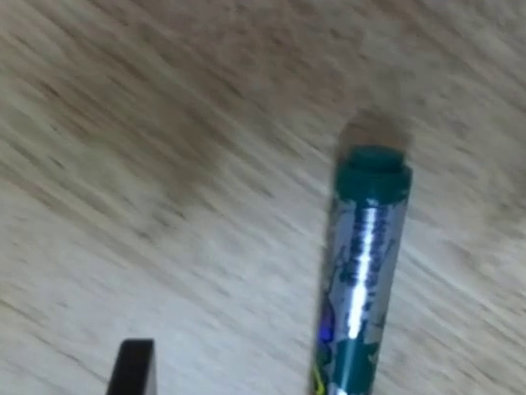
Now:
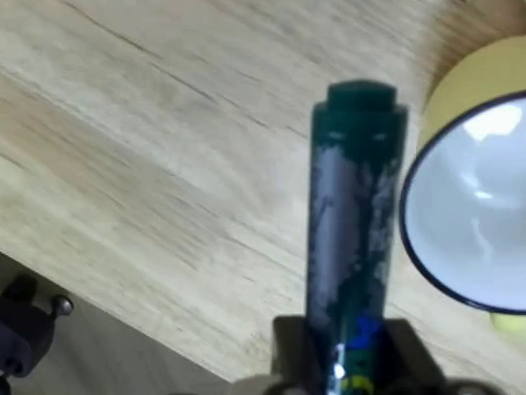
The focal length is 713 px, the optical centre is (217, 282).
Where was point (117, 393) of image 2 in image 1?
out of view
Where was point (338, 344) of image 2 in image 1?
moved
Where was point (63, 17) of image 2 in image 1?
[54, 372]
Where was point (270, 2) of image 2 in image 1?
[397, 382]
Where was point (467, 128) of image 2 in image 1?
out of view
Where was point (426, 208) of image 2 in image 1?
out of view
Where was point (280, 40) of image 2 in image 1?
out of view
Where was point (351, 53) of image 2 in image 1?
out of view
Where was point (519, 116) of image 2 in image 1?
out of view
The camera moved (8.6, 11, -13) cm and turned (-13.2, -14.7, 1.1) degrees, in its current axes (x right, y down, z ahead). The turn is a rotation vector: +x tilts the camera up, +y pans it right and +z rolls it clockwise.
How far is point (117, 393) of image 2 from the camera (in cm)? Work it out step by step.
Match in image 1: out of view, so can't triangulate
Estimated depth ≈ 152.6 cm
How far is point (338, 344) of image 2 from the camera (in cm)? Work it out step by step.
Match in image 1: it moved, so can't triangulate
Estimated depth ≈ 15.4 cm
